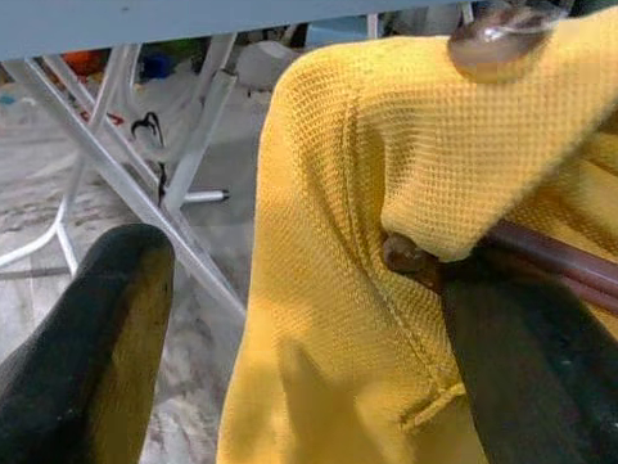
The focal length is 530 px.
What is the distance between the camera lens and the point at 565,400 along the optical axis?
0.064m

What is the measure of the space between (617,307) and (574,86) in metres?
0.045

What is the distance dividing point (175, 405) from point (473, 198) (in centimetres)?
90.1

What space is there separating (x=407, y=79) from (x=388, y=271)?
0.037 m

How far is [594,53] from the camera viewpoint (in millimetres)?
62

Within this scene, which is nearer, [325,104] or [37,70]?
[325,104]

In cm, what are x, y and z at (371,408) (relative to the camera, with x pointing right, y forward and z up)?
(1.3, 11.4, -3.8)

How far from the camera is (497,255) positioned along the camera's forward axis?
91 mm

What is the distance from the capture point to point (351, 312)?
4.02 inches

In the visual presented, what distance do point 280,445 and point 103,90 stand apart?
842 millimetres

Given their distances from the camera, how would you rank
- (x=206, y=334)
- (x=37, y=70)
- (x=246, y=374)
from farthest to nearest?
(x=206, y=334) → (x=37, y=70) → (x=246, y=374)

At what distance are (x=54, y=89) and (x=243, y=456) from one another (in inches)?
19.27

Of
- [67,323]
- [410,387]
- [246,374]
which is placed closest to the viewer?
[67,323]

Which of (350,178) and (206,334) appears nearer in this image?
(350,178)

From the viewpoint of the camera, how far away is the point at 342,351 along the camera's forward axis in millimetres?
108

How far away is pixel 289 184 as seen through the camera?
0.095 m

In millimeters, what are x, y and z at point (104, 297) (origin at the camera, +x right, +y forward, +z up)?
(-29, 71, -9)

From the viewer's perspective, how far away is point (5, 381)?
58 mm

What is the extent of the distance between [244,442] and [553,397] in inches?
4.02

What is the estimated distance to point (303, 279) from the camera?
10.4cm

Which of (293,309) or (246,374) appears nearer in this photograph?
(293,309)

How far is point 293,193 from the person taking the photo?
0.310 ft

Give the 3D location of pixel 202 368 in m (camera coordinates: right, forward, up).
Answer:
(-0.197, 0.938, -0.250)
